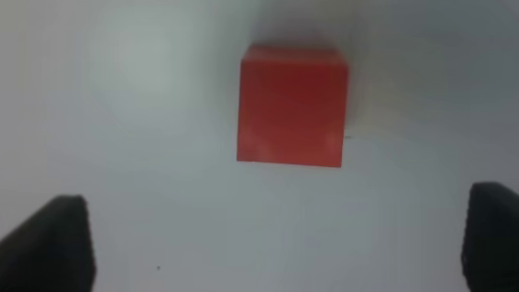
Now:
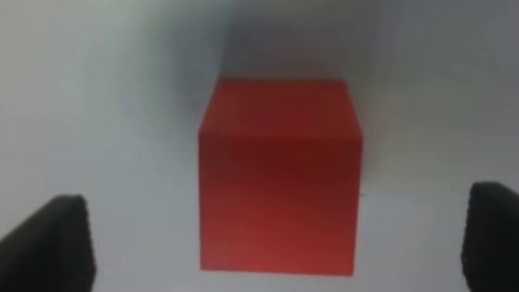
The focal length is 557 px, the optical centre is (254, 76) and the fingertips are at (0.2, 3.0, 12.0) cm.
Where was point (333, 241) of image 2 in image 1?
[327, 140]
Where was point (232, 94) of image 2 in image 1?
[260, 52]
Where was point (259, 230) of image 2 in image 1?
[279, 129]
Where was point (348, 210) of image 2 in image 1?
[338, 119]
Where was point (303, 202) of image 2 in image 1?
[308, 111]
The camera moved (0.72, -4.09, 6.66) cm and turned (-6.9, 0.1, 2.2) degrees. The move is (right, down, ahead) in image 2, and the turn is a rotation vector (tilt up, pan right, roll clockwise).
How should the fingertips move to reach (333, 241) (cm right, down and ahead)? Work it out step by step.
Match in image 1: (327, 140)
Lens distortion: small
Corrected for the turn = (327, 140) rotated by (6.9, -0.1, -2.2) degrees = (327, 70)
Disparity in y = 70 - 241 = -171 px
Pixels from centre = 70 - 76 = -6 px
Depth = (focal length * move down - pixels from centre * move ahead) / disparity = (557 * (-4.09) - (-6) * 6.66) / (-171) = (-2278.13 - (-39.96)) / (-171) = -2238.17 / (-171) = 13.1 cm
Right of the camera = (x - centre x) * depth / focal length = (333 - 254) * 13.1 / 557 = 1.9 cm
Down from the camera = (y - centre y) * depth / focal length = (241 - 76) * 13.1 / 557 = 3.9 cm
Offset = (right, down, depth) - fingertips = (1.9, 3.9, 13.1) - (0.2, 3.0, 12.0) = (1.7, 0.9, 1.1) cm
Between the fingers? maybe
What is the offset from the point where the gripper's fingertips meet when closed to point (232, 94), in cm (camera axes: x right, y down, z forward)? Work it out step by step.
Match in image 1: (260, 52)
Lens distortion: small
Corrected for the turn = (260, 52) rotated by (6.9, -0.1, -2.2) degrees = (257, -16)
Disparity in y = -16 - 94 = -110 px
Pixels from centre = -16 - 76 = -92 px
Depth = (focal length * move down - pixels from centre * move ahead) / disparity = (557 * (-4.09) - (-92) * 6.66) / (-110) = (-2278.13 - (-612.72)) / (-110) = -1665.41 / (-110) = 15.1 cm
Right of the camera = (x - centre x) * depth / focal length = (232 - 254) * 15.1 / 557 = -0.6 cm
Down from the camera = (y - centre y) * depth / focal length = (94 - 76) * 15.1 / 557 = 0.5 cm
Offset = (right, down, depth) - fingertips = (-0.6, 0.5, 15.1) - (0.2, 3.0, 12.0) = (-0.8, -2.5, 3.1) cm
Between the fingers? no
